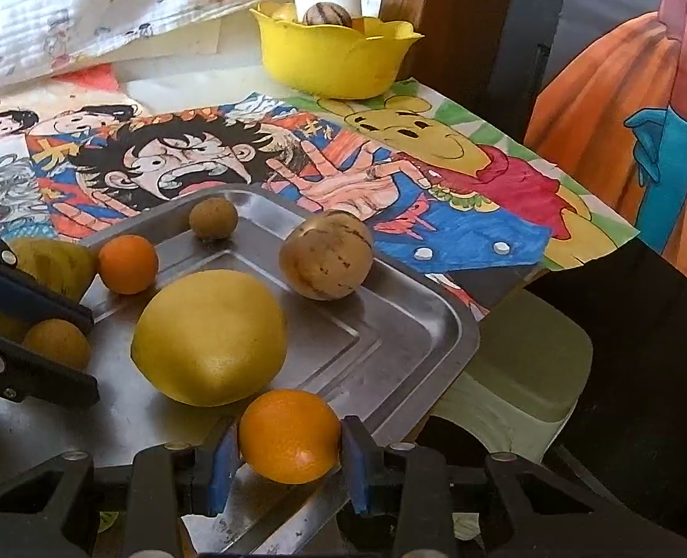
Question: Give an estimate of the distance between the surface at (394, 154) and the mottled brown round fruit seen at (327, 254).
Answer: approx. 17.8 centimetres

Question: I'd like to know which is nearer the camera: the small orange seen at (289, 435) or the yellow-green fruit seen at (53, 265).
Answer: the small orange

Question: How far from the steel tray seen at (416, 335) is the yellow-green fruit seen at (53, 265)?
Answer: approx. 18.2 centimetres

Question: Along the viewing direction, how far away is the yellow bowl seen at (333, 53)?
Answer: approx. 47.1 centimetres

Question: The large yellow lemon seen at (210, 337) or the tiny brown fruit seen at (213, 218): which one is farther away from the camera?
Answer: the tiny brown fruit

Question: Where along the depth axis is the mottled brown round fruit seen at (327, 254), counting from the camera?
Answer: approx. 22.7 centimetres

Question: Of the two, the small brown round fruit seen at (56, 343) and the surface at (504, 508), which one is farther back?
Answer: the small brown round fruit seen at (56, 343)

